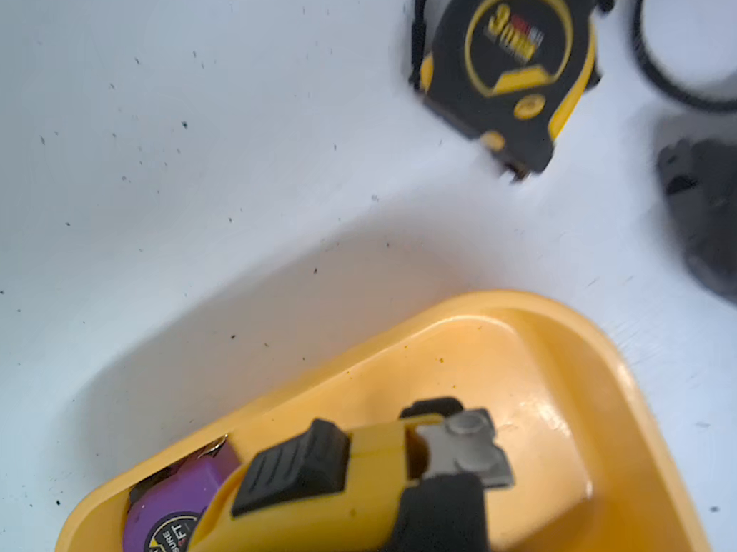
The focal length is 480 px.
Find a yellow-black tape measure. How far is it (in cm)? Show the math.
Location: (502, 75)
Opposite edges: (412, 26), (594, 35)
Apparent size = √((594 − 412)² + (35 − 26)²) = 182 px
Physical size ≈ 7.2 cm
Depth = focal length × physical size ÷ apparent size = 480 × 7.2 ÷ 182 = 19.0 cm
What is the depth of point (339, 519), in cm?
7.3
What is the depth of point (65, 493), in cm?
26.9
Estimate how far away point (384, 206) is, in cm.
22.5
